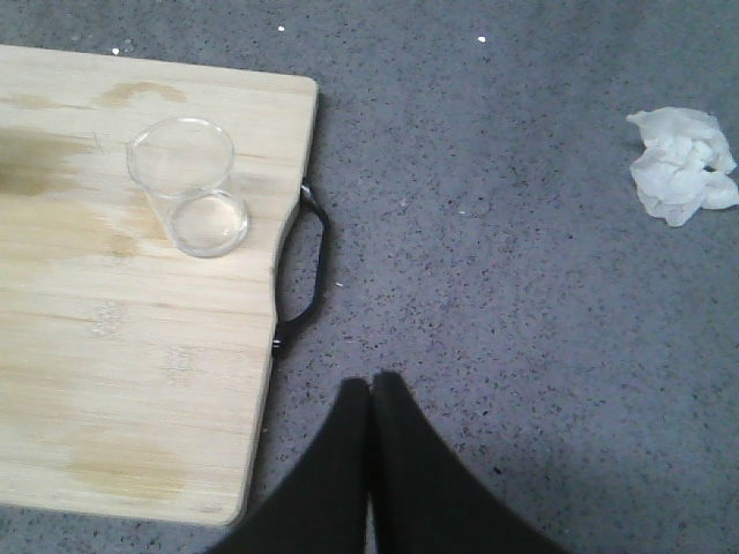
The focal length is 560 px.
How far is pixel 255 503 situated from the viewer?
268mm

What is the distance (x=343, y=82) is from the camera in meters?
0.41

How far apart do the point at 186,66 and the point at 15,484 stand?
26.5cm

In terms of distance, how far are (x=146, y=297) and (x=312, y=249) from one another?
9.5cm

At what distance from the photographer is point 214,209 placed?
1.009ft

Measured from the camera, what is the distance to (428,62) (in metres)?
0.42

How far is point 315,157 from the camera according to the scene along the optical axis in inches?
14.64

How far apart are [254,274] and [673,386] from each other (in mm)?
235

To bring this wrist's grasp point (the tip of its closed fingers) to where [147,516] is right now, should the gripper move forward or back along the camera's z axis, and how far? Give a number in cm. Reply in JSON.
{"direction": "forward", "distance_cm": 12.9}

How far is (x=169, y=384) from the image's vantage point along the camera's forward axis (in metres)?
0.28

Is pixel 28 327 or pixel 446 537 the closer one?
pixel 446 537

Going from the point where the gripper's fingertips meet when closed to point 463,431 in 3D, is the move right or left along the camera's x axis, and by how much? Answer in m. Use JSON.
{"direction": "right", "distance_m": 0.045}

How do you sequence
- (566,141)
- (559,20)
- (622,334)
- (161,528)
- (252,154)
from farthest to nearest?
1. (559,20)
2. (566,141)
3. (252,154)
4. (622,334)
5. (161,528)

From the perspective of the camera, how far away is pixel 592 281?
1.106 ft

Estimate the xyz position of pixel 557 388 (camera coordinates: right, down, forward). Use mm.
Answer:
(98, 66, 305)

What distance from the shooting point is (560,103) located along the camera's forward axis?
40.7 cm

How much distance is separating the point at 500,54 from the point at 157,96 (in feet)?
0.81

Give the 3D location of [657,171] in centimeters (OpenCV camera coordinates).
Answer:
(18.0, -6.0, 36.3)

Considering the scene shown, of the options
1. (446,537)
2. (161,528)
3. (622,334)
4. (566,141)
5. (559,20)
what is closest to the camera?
(446,537)

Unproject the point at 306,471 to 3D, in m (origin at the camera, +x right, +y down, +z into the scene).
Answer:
(-0.009, 0.029, 0.079)

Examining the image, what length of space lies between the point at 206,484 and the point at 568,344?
20.1 cm

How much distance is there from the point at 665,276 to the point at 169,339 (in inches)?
11.22

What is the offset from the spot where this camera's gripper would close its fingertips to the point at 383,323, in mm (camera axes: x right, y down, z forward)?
(5, 1, 200)

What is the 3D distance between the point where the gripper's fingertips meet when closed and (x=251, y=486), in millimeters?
181

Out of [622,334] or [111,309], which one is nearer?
[111,309]

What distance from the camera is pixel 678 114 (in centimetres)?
37.4

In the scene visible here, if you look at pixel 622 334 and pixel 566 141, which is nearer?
pixel 622 334
